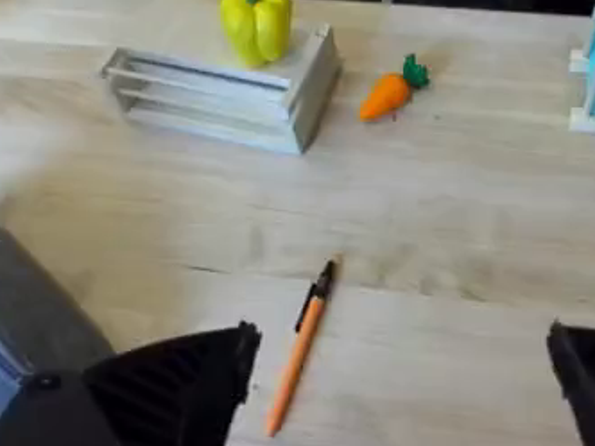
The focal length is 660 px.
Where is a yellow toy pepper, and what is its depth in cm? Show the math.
Position in the image: (255, 6)
Edges: (223, 23), (291, 23)
Size in the image = 291 - 223 = 68 px
Real size ~ 5.4 cm
Distance = focal length * real size / size in the image = 660 * 5.4 / 68 = 52.4 cm
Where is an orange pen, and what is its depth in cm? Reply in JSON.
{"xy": [319, 292], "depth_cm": 53.0}
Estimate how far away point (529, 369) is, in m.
0.499
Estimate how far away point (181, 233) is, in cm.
57.0
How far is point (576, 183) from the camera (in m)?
0.567
